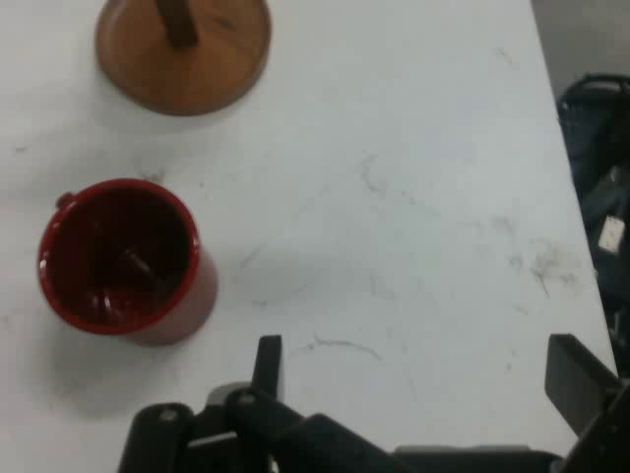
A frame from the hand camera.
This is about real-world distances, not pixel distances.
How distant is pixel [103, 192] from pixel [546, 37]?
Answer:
I get 107.6 centimetres.
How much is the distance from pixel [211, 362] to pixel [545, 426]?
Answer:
About 23.5 centimetres apart.
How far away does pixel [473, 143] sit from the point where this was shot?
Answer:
Its depth is about 47.9 centimetres.
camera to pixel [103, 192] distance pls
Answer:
Pixel [103, 192] sits about 38.7 centimetres away.
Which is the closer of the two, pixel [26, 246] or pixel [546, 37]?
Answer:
That would be pixel [26, 246].
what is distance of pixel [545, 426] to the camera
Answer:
Maybe 40.5 centimetres.
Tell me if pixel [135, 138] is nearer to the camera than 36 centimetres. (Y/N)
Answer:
N
